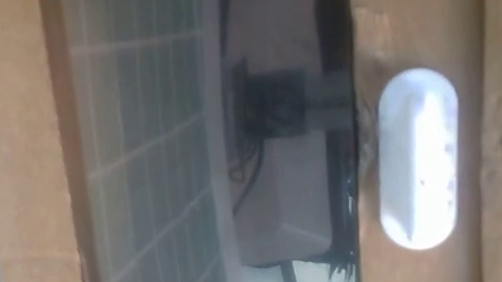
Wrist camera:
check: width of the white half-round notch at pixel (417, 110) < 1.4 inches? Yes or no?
yes
